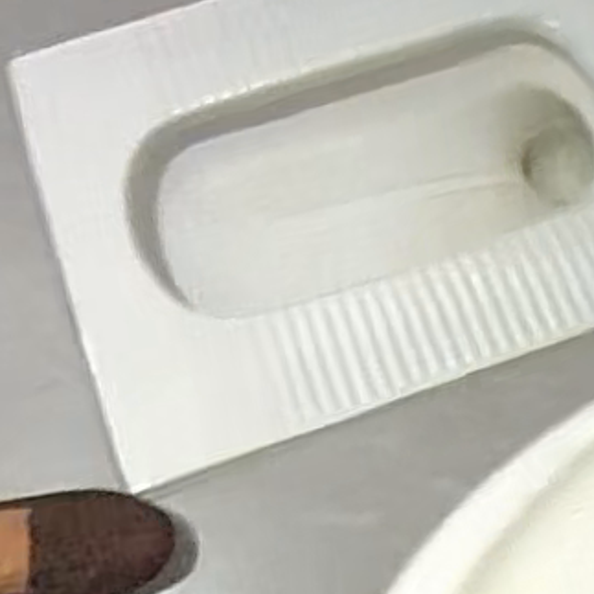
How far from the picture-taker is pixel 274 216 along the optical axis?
1.065 meters

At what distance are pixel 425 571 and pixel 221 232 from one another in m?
0.657

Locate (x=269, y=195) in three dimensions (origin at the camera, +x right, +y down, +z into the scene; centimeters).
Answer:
(-2.6, -10.0, 106.2)

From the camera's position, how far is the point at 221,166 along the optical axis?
3.436 ft

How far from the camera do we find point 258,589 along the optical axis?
827 mm

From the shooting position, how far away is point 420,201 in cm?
108.0

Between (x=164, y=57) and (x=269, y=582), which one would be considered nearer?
(x=269, y=582)

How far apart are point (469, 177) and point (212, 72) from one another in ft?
0.928

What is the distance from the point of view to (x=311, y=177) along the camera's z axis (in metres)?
1.066

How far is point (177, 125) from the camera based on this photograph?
1.007 m

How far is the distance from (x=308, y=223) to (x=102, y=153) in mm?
212

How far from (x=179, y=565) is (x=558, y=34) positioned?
61.5 centimetres

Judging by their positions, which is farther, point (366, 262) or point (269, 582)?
point (366, 262)

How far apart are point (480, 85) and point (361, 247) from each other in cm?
20.5

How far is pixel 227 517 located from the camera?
2.786 feet

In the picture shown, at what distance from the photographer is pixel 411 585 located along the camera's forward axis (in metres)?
0.432

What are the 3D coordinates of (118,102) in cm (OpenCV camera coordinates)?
(-16.4, -18.1, 100.4)

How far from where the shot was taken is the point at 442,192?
108.2 centimetres

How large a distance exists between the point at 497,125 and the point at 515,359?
12.18 inches

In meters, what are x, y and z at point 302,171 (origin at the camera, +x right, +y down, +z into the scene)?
(0.007, -0.125, 1.065)

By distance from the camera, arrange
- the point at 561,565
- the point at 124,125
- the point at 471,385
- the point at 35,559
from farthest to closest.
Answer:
1. the point at 124,125
2. the point at 471,385
3. the point at 35,559
4. the point at 561,565

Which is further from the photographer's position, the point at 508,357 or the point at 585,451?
the point at 508,357

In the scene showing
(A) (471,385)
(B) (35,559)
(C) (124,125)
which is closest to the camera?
(B) (35,559)
